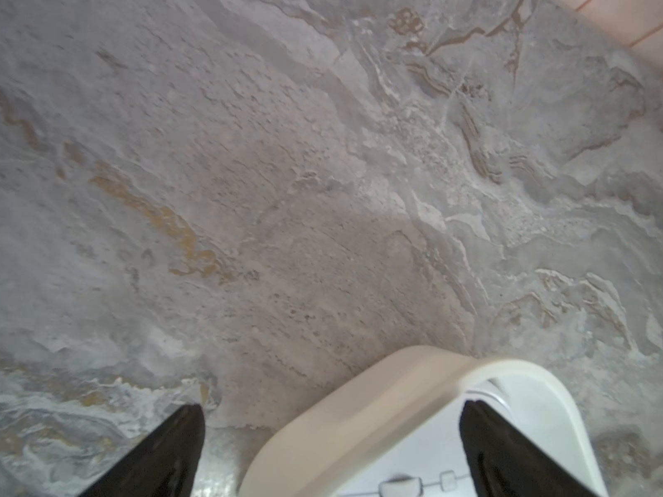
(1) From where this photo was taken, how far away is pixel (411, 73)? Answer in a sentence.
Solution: Seen from the camera, pixel (411, 73) lies at a depth of 0.173 m.
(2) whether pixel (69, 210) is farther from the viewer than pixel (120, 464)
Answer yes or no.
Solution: Yes.
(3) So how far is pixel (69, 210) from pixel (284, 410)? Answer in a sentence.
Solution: The segment joining pixel (69, 210) and pixel (284, 410) has a length of 0.130 m.
